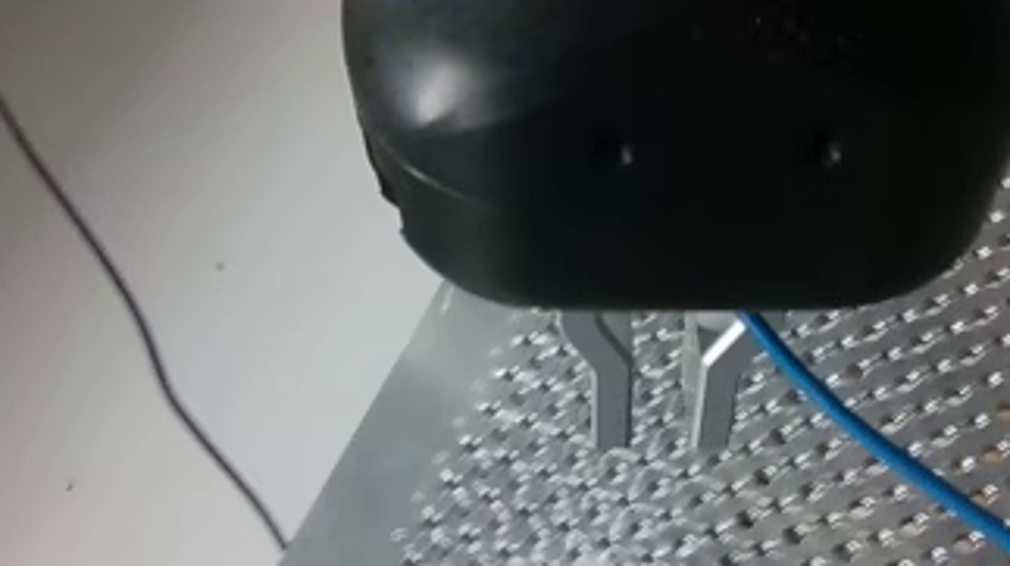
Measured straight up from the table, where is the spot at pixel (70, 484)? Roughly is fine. about 0 cm
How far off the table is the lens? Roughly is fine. about 37 cm
